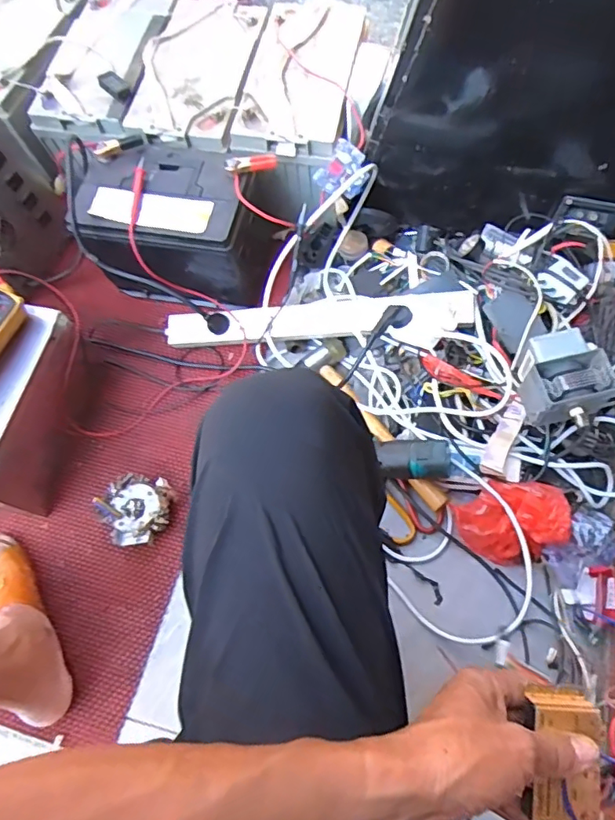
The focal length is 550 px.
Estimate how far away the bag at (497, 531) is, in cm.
74.7
